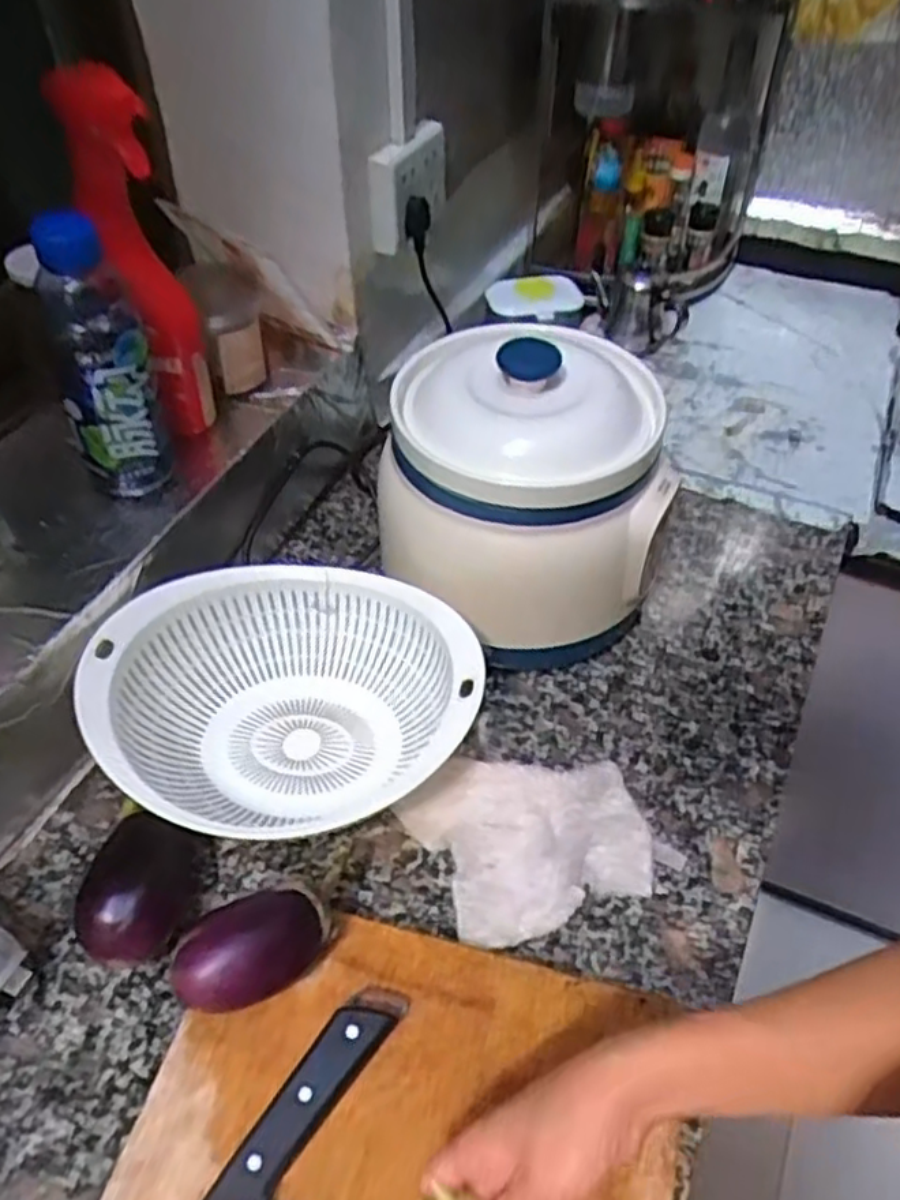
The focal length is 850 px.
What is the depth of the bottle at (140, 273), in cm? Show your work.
Edges: (85, 61), (190, 439)
True size ≈ 29.9 cm
Size in pixels = √((190 - 85)² + (439 - 61)²) = 392 px
Distance = focal length × true size / size in pixels = 850 × 29.9 / 392 = 64.8 cm
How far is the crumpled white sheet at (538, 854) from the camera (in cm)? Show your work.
Edges: (428, 850), (677, 850)
True size ≈ 17.8 cm
Size in pixels = 677 - 428 = 249 px
Distance = focal length × true size / size in pixels = 850 × 17.8 / 249 = 60.8 cm
